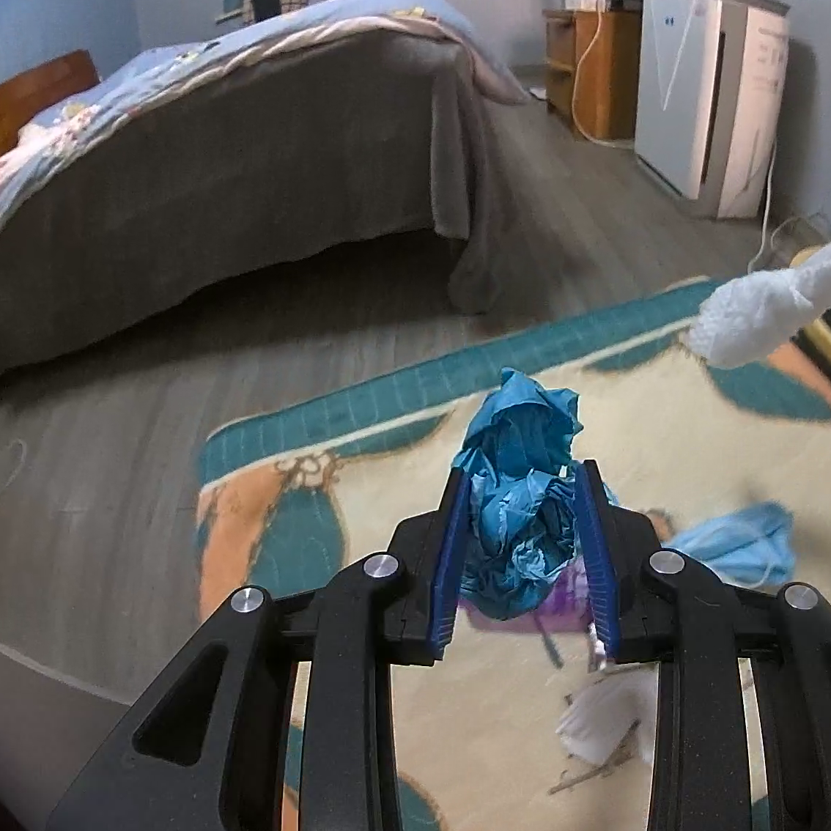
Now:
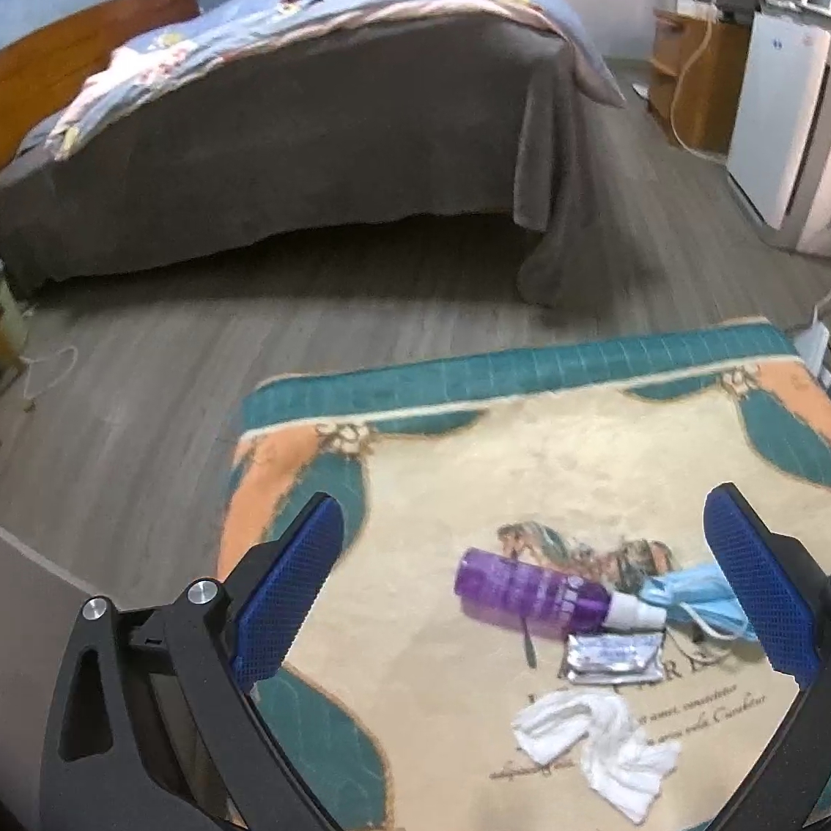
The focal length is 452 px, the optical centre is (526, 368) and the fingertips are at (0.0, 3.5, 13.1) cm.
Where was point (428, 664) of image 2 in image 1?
[452, 688]
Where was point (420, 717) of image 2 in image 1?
[459, 747]
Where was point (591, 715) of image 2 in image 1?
[636, 701]
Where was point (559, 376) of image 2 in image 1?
[514, 366]
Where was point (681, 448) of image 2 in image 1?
[653, 412]
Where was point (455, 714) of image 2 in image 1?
[494, 735]
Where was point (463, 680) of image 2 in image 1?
[493, 697]
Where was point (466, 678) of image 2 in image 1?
[496, 693]
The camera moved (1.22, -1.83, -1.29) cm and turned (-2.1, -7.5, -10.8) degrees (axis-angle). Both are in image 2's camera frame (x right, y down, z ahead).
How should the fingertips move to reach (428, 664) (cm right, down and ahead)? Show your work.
In image 1: (452, 688)
Lens distortion: too large to triangulate
Estimated depth ≈ 22.1 cm
Right of the camera ≈ -5.8 cm
Down from the camera ≈ 17.5 cm
From the fingertips = (right, down, depth) - fingertips = (-5.8, 17.5, 22.1) - (0.0, 3.5, 13.1) = (-5.8, 14.0, 9.0) cm
Between the fingers? no
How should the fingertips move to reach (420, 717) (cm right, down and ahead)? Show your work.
In image 1: (459, 747)
Lens distortion: too large to triangulate
Estimated depth ≈ 19.7 cm
Right of the camera ≈ -6.1 cm
Down from the camera ≈ 20.1 cm
From the fingertips = (right, down, depth) - fingertips = (-6.1, 20.1, 19.7) - (0.0, 3.5, 13.1) = (-6.1, 16.6, 6.6) cm
Between the fingers? no
